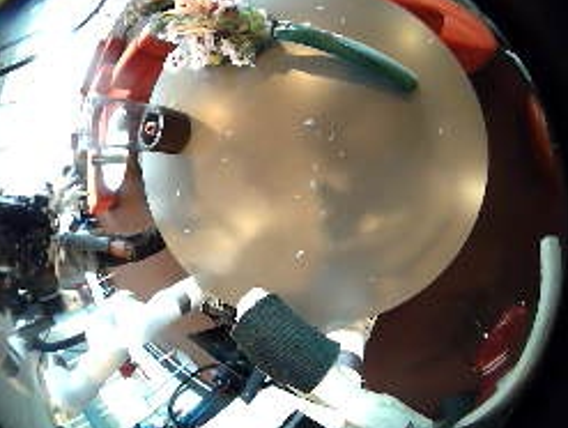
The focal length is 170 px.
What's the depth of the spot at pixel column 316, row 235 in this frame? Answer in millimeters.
311mm or so.
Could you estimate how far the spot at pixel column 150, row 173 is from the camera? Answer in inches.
The camera is 18.2in from the spot at pixel column 150, row 173.
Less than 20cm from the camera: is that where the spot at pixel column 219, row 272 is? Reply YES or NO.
NO.
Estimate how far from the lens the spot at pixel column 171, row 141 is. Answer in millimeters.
Roughly 345mm.
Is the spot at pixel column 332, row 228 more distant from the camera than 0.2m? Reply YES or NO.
YES.
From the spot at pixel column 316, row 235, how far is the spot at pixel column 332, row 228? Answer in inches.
About 1.2in.
